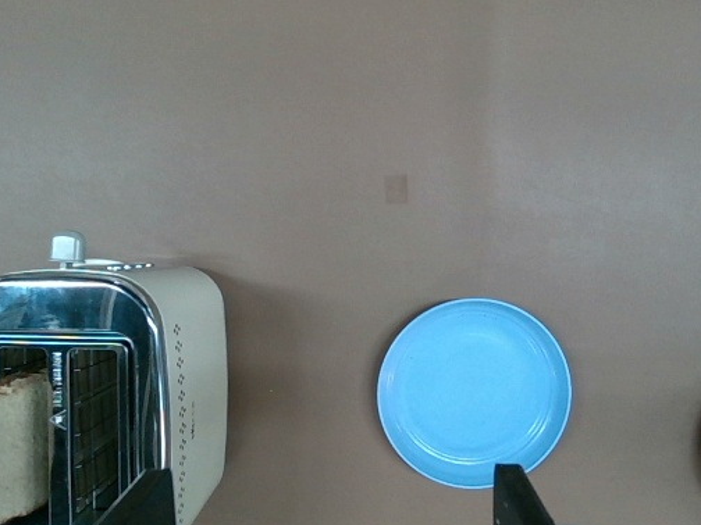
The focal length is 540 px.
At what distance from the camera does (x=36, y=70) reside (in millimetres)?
576

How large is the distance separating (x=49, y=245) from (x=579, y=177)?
1.851 feet

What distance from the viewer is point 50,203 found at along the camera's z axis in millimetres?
581

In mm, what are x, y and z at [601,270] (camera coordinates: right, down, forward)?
(265, 8, 557)

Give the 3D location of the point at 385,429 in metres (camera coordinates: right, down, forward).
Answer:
(0.037, 0.173, 0.550)

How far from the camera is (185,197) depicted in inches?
22.59

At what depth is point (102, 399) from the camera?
43.4 centimetres

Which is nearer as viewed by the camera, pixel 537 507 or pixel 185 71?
pixel 537 507

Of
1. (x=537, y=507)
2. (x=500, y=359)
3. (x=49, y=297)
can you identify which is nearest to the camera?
(x=537, y=507)

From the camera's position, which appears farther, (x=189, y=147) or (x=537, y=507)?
(x=189, y=147)

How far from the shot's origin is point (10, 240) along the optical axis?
0.584 meters

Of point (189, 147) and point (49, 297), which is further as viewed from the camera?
point (189, 147)

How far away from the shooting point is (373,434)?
1.883 feet

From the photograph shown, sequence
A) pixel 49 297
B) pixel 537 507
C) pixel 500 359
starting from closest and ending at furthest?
1. pixel 537 507
2. pixel 49 297
3. pixel 500 359

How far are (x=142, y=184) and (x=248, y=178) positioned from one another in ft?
0.368

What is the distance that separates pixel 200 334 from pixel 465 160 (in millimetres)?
314

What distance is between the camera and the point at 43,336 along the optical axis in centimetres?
39.7

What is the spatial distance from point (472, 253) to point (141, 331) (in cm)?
33.1

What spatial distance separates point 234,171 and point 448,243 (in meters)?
0.237

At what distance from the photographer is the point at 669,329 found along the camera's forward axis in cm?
55.6

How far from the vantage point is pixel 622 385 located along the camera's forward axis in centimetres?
56.0

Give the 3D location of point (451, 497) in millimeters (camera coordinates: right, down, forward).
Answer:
(109, 255, 572)
